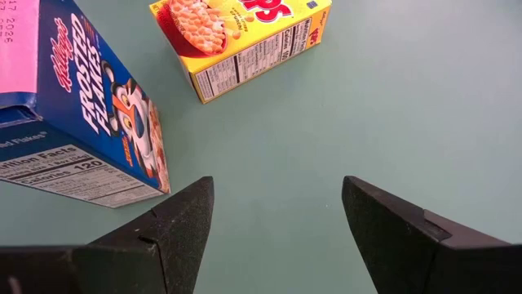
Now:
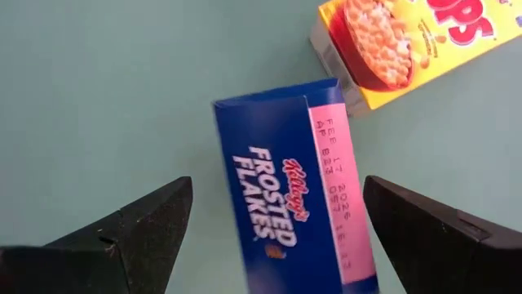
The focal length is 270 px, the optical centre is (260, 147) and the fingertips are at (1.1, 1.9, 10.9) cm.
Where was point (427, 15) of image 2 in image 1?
[237, 5]
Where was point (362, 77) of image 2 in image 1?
[182, 49]
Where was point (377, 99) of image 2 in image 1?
[195, 63]
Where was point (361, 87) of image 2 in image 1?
[181, 56]
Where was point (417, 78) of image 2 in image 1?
[230, 46]
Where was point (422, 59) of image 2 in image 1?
[234, 33]
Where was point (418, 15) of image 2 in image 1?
[230, 5]
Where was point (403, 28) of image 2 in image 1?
[217, 14]
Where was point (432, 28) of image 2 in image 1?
[242, 13]
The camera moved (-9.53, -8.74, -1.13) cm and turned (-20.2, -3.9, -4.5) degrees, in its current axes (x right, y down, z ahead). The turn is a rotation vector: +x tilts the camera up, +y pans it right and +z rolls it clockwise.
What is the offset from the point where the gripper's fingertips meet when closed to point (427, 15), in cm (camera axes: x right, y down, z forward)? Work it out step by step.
In image 1: (237, 5)
Lens distortion: small
Without the rotation = (237, 5) rotated by (20.2, 3.9, 4.5) degrees = (271, -153)
Disparity in y = -153 − 15 = -168 px
Pixels from centre = -153 − 147 = -300 px
Depth = (focal length × move down − pixels from centre × move ahead) / disparity = (270 × (-8.74) − (-300) × (-1.13)) / (-168) = (-2359.8 − 339) / (-168) = -2698.8 / (-168) = 16.1 cm
Right of the camera ≈ 10.2 cm
Down from the camera ≈ -8.0 cm
Offset = (right, down, depth) − fingertips = (10.2, -8.0, 16.1) − (1.1, 1.9, 10.9) = (9.1, -9.9, 5.2) cm
Would the fingertips close on that exact spot? no
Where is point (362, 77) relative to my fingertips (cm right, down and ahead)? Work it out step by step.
In image 1: (182, 49)
Lens distortion: small
Without the rotation = (182, 49) rotated by (20.2, 3.9, 4.5) degrees = (200, -84)
Disparity in x = 200 − 362 = -162 px
Pixels from centre = 200 − 260 = -60 px
Depth = (focal length × move right − pixels from centre × move ahead) / disparity = (270 × (-9.53) − (-60) × (-1.13)) / (-162) = (-2573.1 − 67.8) / (-162) = -2640.9 / (-162) = 16.3 cm
Right of the camera = (x − centre x) × depth / focal length = (362 − 260) × 16.3 / 270 = 6.2 cm
Down from the camera = (y − centre y) × depth / focal length = (77 − 147) × 16.3 / 270 = -4.2 cm
Offset = (right, down, depth) − fingertips = (6.2, -4.2, 16.3) − (1.1, 1.9, 10.9) = (5.1, -6.1, 5.4) cm
Would the fingertips close on that exact spot? no
